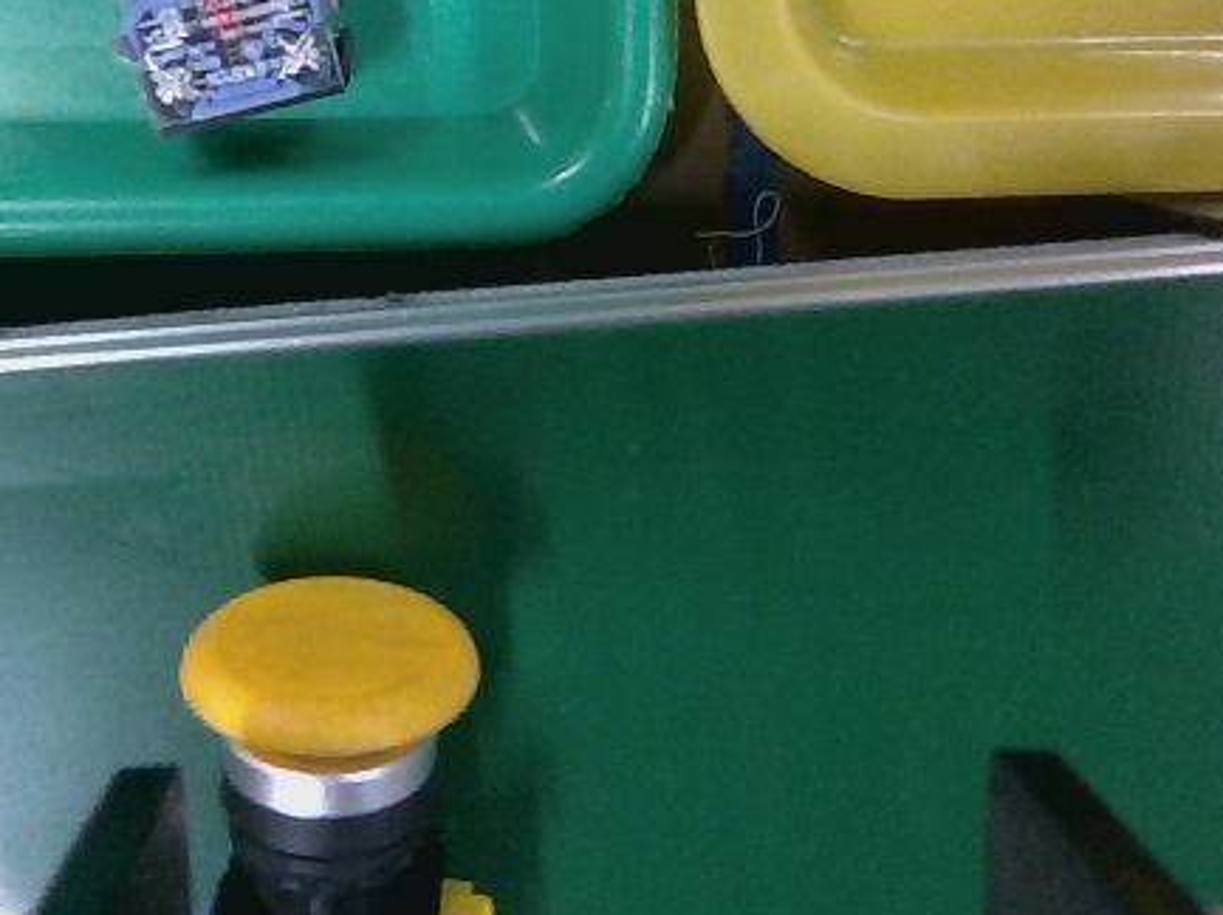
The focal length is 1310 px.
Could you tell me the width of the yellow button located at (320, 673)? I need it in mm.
36mm
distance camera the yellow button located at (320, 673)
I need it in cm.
16.7cm
